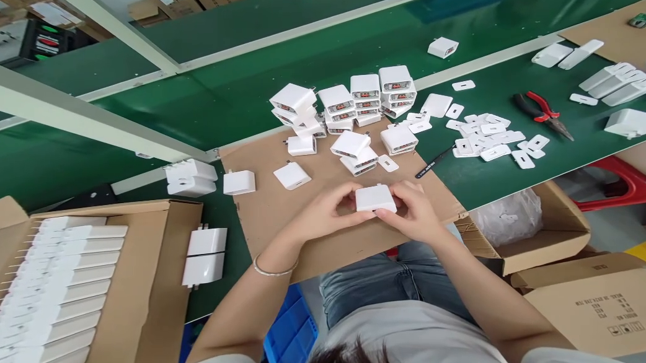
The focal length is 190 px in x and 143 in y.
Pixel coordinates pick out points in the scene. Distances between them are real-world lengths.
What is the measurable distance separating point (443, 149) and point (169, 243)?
0.520m

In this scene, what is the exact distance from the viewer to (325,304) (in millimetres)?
483

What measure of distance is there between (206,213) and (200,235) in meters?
0.070

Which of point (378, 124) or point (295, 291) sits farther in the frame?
point (295, 291)

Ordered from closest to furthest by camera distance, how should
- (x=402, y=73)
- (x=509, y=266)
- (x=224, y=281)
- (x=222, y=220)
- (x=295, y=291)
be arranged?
(x=402, y=73) → (x=224, y=281) → (x=222, y=220) → (x=509, y=266) → (x=295, y=291)

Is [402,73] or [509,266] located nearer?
[402,73]

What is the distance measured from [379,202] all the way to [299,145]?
0.233 m

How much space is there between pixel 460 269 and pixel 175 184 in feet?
1.701

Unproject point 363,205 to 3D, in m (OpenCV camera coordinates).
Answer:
(0.054, 0.042, 0.256)

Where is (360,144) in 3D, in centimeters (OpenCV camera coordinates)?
(6.2, -8.1, 30.8)

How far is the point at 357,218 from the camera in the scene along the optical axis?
248 millimetres

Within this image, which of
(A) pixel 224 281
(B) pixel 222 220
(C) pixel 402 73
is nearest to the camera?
(C) pixel 402 73

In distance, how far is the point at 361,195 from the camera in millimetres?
273

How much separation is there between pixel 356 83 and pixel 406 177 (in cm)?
24.1

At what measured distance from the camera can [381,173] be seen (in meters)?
0.365

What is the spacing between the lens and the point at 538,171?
296 mm

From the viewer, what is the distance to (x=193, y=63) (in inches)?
25.09

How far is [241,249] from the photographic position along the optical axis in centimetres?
38.6

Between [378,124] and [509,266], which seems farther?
[509,266]

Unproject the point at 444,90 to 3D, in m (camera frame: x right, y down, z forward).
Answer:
(0.279, -0.277, 0.393)

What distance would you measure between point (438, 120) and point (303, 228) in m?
0.388

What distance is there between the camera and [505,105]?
34.8cm

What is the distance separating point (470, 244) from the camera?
24.64 inches
